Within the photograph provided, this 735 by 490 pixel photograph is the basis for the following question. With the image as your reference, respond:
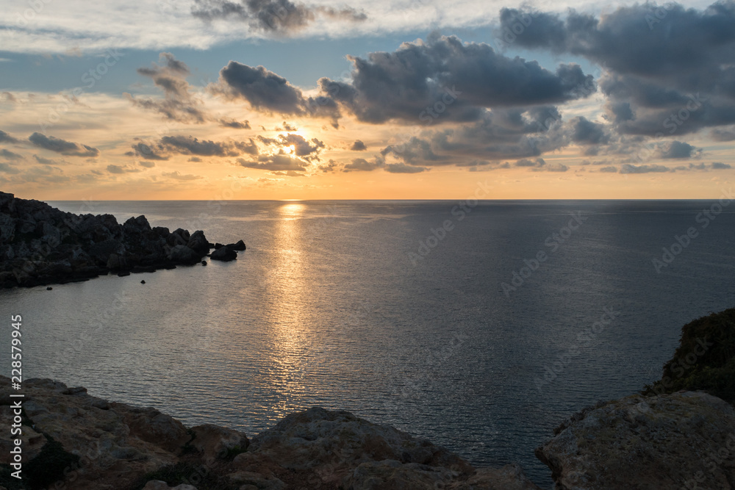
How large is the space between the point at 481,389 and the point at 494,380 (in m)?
2.76

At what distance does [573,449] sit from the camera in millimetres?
20000

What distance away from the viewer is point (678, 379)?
3158 cm

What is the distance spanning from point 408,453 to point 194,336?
1821 inches

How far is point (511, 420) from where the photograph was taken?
39406 millimetres

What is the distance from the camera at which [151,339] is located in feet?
202

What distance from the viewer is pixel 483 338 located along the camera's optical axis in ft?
193

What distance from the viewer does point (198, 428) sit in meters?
27.5

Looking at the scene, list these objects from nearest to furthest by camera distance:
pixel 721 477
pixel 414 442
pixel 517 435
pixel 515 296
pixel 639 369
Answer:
pixel 721 477 → pixel 414 442 → pixel 517 435 → pixel 639 369 → pixel 515 296

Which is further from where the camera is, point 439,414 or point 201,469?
point 439,414

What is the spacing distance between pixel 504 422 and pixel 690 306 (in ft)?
163

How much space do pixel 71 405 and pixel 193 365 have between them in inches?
1013

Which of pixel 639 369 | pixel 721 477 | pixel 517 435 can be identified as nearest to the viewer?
pixel 721 477

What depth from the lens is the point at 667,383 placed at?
104 ft

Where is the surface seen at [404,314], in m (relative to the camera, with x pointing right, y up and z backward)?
(6.08, -11.43, -71.06)

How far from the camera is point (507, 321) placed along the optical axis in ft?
216

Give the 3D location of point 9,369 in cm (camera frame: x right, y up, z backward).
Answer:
(-4107, -1424, -4975)

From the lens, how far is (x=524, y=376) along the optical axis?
47406 mm

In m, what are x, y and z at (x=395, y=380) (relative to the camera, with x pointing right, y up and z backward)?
(3.09, -14.79, -47.47)

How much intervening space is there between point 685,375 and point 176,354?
53.7 metres

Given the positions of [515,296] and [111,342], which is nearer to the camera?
[111,342]

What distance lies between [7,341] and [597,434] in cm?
7105

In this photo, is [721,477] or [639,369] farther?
[639,369]
